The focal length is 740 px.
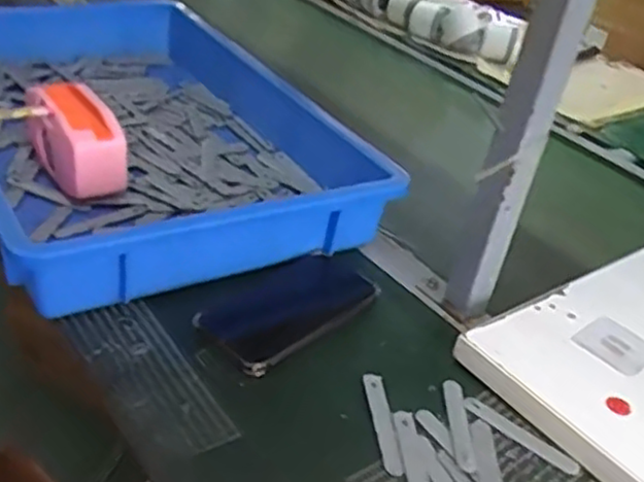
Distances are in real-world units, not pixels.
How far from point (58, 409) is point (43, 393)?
2.43 inches

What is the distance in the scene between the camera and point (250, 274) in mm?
681

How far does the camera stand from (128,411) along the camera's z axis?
54.0cm

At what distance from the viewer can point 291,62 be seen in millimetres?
1570

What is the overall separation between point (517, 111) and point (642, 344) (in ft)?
0.756

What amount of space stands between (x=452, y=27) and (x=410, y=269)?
2.414 feet

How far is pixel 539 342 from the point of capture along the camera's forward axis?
2.019ft

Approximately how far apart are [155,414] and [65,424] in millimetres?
1233

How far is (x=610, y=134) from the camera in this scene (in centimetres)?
111.0

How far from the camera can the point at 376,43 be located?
4.727ft

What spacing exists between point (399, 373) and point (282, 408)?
0.348 ft

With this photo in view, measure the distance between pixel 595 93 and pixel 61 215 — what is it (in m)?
0.877

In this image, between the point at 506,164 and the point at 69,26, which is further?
the point at 69,26

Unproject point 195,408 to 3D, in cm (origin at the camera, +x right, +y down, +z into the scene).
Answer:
(-9.5, 12.6, 53.9)

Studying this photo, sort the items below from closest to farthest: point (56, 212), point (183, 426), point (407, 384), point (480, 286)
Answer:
1. point (183, 426)
2. point (407, 384)
3. point (480, 286)
4. point (56, 212)

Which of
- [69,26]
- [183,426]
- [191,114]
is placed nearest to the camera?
[183,426]

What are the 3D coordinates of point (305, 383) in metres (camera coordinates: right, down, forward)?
(-0.013, 0.113, 0.572)

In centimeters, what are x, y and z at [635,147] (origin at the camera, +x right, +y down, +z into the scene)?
(44.3, -12.9, 109.2)

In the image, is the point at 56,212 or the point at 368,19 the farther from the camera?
the point at 368,19

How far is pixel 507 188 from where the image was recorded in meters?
0.599

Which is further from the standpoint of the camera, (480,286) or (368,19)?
(368,19)

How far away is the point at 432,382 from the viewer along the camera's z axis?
0.595 metres

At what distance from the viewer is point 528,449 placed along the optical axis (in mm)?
551
